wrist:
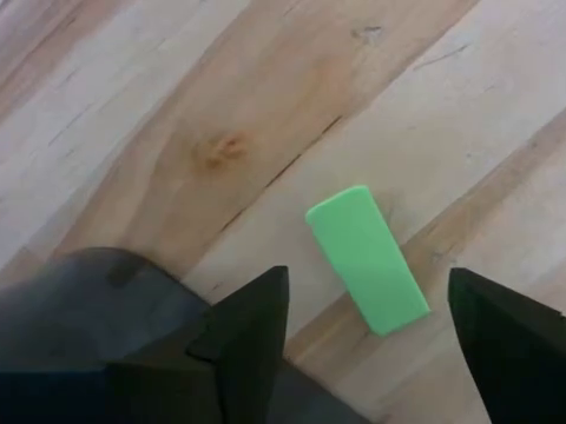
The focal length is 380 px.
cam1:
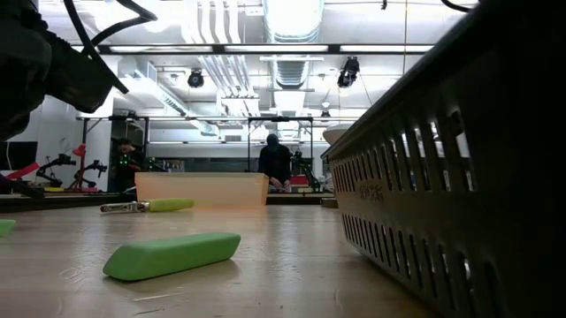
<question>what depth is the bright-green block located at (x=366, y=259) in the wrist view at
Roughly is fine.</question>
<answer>5 inches</answer>
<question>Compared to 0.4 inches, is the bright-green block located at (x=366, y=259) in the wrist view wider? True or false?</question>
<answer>true</answer>
